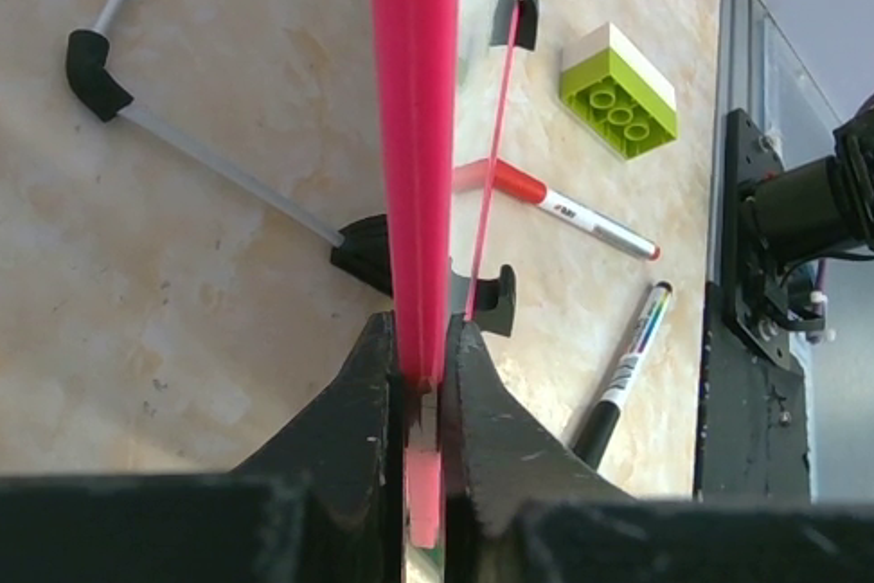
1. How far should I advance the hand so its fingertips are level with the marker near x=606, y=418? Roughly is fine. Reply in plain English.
Moving straight along its axis, the tool tip reaches the level of the marker near x=606, y=418 after 8 centimeters.
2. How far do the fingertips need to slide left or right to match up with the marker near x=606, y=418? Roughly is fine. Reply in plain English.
Relative to the jaws, the side-to-side position of the marker near x=606, y=418 is 8 centimeters right.
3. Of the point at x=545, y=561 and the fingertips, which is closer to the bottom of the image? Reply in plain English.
The point at x=545, y=561 is closer to the bottom edge than the fingertips.
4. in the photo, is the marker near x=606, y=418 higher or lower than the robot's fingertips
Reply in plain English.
The marker near x=606, y=418 is lower in the photo.
